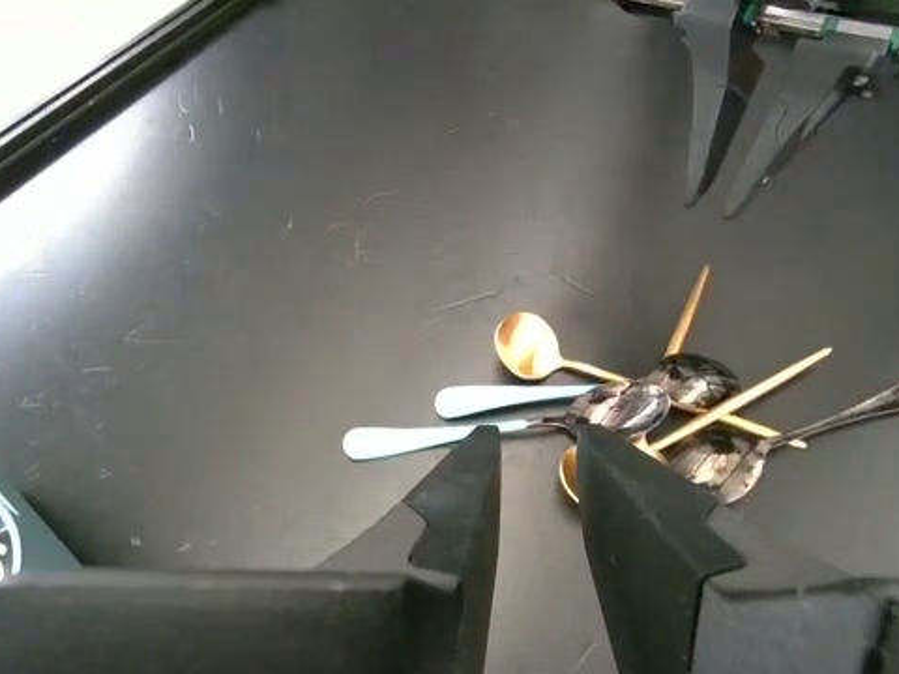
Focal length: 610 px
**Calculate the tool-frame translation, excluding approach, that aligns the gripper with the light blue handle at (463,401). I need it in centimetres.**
The gripper should go 1.9 centimetres to the left and 8.8 centimetres down.

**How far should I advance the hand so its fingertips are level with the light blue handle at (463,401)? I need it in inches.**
Around 8.1 inches forward.

